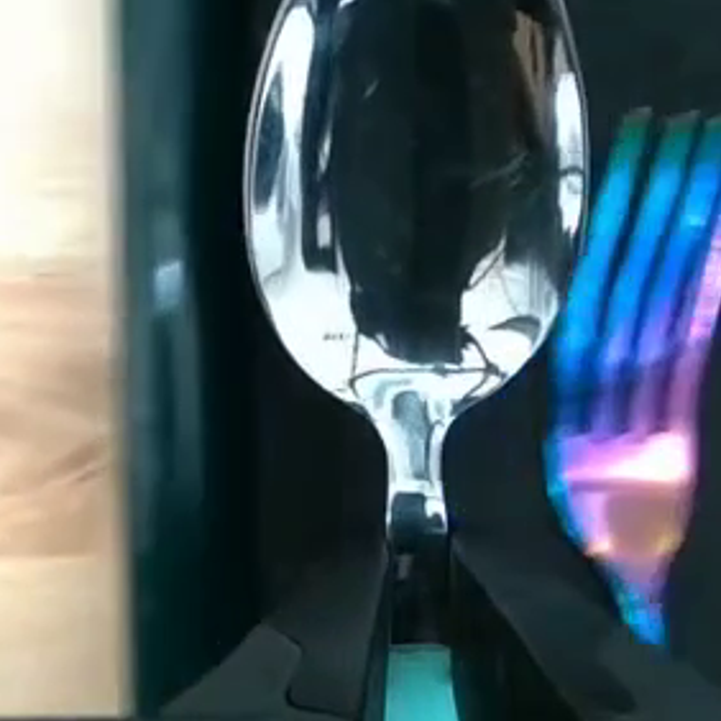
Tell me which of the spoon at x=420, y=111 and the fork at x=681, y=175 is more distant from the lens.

The fork

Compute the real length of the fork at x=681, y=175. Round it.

7cm

